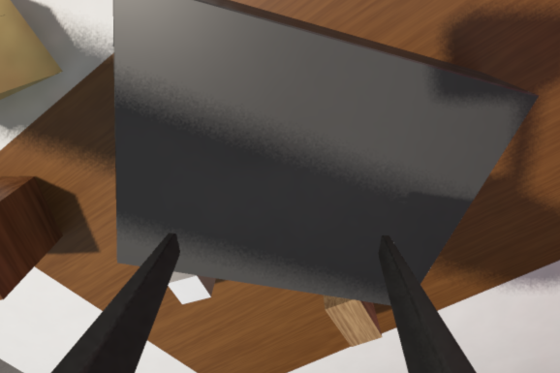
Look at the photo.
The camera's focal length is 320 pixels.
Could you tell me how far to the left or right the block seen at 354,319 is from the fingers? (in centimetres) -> right: 6.0
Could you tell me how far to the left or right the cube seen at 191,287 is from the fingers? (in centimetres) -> left: 8.8
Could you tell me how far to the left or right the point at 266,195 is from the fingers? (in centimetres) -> left: 1.1
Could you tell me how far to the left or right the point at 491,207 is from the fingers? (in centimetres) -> right: 18.7
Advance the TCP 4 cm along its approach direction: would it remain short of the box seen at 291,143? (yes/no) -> yes
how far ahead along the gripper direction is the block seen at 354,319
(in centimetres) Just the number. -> 7.6
